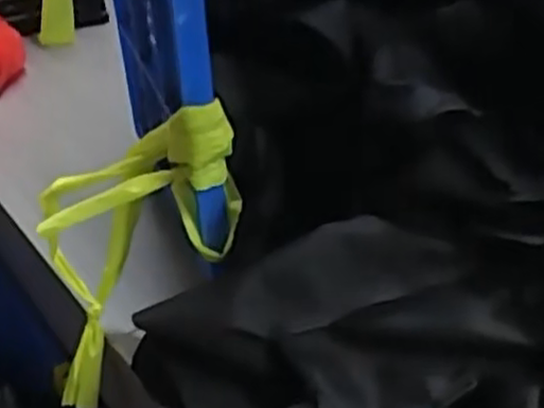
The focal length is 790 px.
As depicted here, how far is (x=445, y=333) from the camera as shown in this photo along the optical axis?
438 millimetres

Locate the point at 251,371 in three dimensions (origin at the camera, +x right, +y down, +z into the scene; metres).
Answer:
(-0.012, 0.098, 0.462)

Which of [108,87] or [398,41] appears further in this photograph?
[108,87]

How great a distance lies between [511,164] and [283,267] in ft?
0.48

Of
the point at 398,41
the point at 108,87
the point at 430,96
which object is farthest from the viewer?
the point at 108,87

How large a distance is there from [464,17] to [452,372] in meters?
0.20

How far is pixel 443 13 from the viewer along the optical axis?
0.47 meters

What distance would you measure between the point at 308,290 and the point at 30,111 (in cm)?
55.9

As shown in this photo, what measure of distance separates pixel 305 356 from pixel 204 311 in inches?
2.54

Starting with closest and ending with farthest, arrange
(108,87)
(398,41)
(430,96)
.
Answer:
(430,96)
(398,41)
(108,87)

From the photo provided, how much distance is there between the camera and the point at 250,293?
0.45 meters

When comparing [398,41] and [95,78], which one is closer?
[398,41]

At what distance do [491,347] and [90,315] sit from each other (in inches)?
12.05

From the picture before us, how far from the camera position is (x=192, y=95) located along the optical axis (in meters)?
0.46

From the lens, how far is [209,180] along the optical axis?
48.2cm

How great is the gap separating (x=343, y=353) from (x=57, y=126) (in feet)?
1.86

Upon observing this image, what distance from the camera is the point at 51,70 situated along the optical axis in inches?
38.72

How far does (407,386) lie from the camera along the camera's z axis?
44.8 cm

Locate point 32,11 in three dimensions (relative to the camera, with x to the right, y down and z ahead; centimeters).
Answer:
(-31.9, -25.6, 103.5)

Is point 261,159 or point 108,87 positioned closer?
point 261,159

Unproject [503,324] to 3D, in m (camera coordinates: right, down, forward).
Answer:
(0.124, 0.065, 0.431)

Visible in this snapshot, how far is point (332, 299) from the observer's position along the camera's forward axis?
0.45 metres

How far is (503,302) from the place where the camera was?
0.43 m
